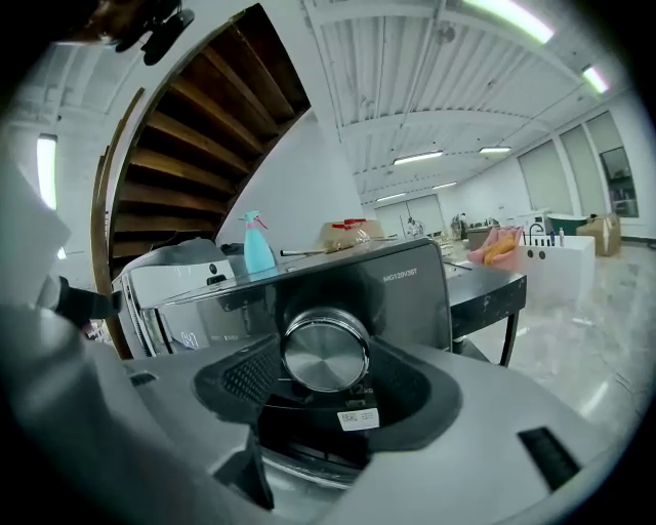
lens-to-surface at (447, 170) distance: 12.3 ft
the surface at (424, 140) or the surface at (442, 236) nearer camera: The surface at (424, 140)
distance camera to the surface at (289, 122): 4.6 ft
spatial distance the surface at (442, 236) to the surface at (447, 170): 7.3 ft
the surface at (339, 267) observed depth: 0.3 ft
